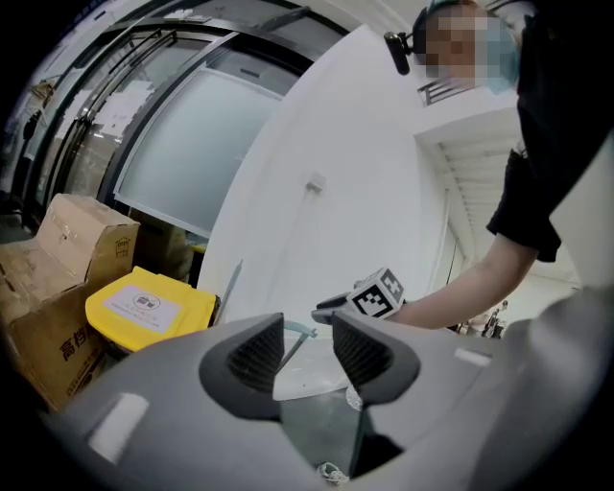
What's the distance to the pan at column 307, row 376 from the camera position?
55 centimetres
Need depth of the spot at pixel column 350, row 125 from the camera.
79 centimetres
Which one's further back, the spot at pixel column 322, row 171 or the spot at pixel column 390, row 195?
the spot at pixel column 390, row 195
